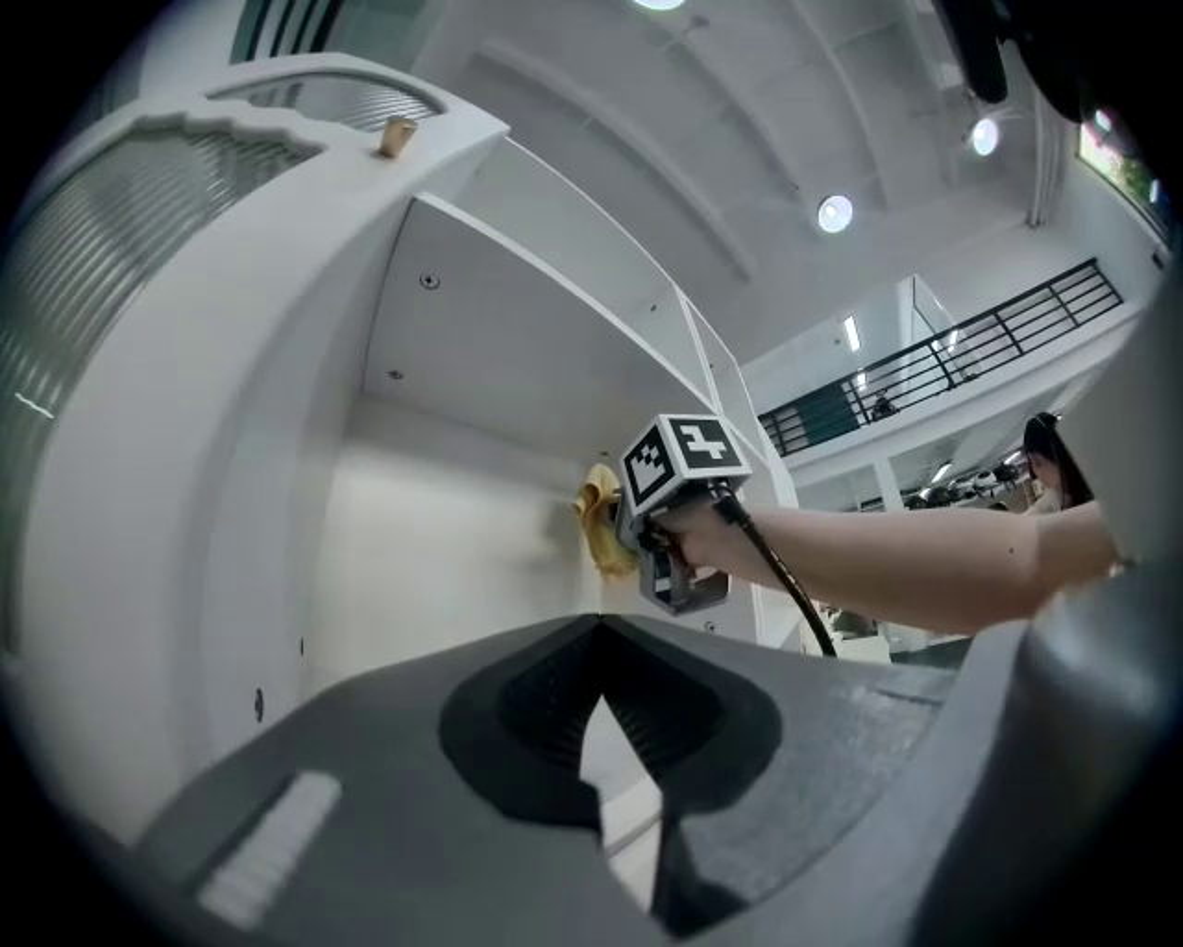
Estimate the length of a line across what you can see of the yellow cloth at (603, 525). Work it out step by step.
Physical size ≈ 14.4 cm
Edges: (590, 470), (616, 576)
Size in pixels = sqrt((616 - 590)^2 + (576 - 470)^2) = 109 px
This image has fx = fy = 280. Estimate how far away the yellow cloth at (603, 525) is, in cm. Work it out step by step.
Depth = focal length * physical size / size in pixels = 280 * 14.4 / 109 = 37.0 cm
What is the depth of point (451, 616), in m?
0.277
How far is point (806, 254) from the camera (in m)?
2.308
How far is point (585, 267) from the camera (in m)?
0.430
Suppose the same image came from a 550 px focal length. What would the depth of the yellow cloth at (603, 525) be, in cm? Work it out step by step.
Depth = focal length * physical size / size in pixels = 550 * 14.4 / 109 = 72.7 cm
